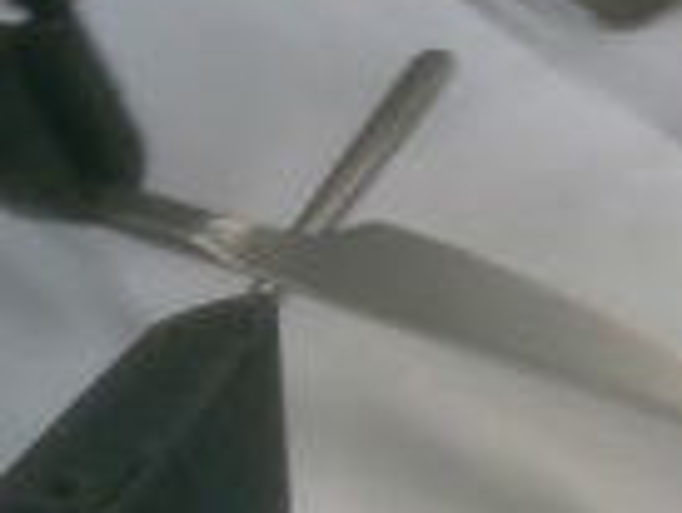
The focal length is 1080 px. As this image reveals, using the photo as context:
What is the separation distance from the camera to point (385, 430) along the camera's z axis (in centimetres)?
23.8

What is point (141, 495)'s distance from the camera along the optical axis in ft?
0.23

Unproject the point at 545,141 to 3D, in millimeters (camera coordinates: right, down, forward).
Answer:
(57, -32, 297)

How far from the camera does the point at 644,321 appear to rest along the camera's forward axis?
0.804 ft

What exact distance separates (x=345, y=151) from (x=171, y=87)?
0.07 meters

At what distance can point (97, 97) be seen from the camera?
251 millimetres

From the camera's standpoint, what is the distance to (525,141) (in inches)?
11.76

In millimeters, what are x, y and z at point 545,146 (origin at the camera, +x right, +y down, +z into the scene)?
(57, -30, 296)

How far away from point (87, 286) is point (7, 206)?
41 millimetres

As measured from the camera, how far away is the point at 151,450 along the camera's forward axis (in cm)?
7.5

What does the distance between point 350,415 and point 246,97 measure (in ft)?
0.42

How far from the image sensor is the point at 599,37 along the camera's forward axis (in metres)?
0.33

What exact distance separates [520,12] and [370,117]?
6.7cm

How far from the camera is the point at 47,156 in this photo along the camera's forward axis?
0.797ft

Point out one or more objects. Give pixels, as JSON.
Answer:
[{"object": "blade", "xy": [480, 301]}]
